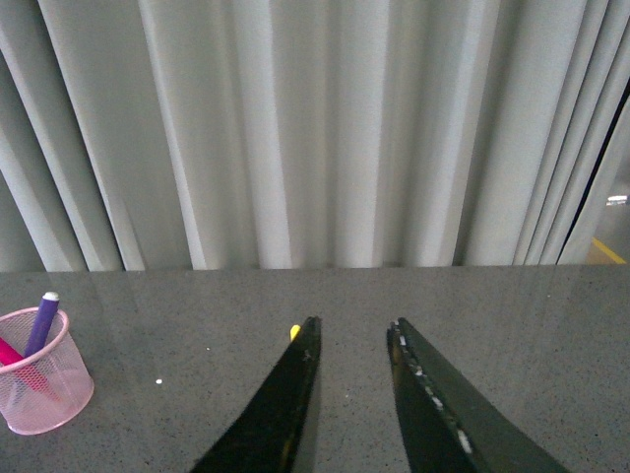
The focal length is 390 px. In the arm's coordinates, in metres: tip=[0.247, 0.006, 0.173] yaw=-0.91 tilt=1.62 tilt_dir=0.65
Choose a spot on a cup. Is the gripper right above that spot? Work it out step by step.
Cup: pixel (39, 389)
Where the gripper would land: below the picture
Error right in the picture ≈ -0.277 m
Error up in the picture ≈ 0.188 m
Picture right, in the arm's axes = (cos(yaw), sin(yaw)) = (cos(-0.91), sin(-0.91)) = (0.614, -0.790)
Picture up, in the arm's axes = (-sin(yaw), cos(yaw)) = (0.790, 0.614)
Move = error right × picture right + error up × picture up = -0.277 × (0.614, -0.790) + 0.188 × (0.790, 0.614) = (-0.022, 0.334) m
Goal = tip + move = (0.247, 0.006) + (-0.022, 0.334) = (0.225, 0.340) m
Distance to move = √((-0.022)² + 0.334²) = 0.335 m
Lined up (within 0.02 m)? 0.335 ≥ 0.02, so no
